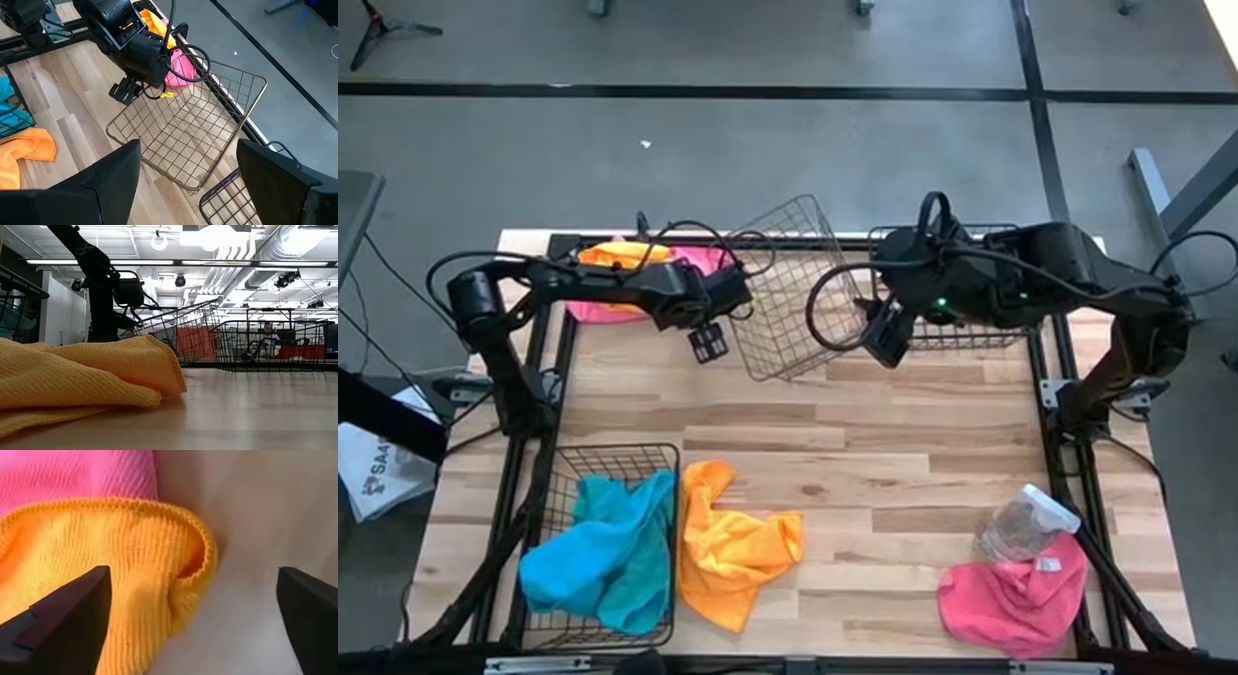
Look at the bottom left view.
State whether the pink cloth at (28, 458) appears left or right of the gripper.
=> Left, I think.
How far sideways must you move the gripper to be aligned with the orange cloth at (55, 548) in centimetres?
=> 5.4 centimetres left.
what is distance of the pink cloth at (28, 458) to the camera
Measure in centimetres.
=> That's 14.5 centimetres.
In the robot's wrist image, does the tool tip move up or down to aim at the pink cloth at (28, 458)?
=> It has to go up to point at the pink cloth at (28, 458).
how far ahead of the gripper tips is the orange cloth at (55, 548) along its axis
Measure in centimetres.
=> 2.6 centimetres or so.
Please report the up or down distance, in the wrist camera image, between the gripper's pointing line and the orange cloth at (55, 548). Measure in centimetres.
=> Go 0.1 centimetres up.
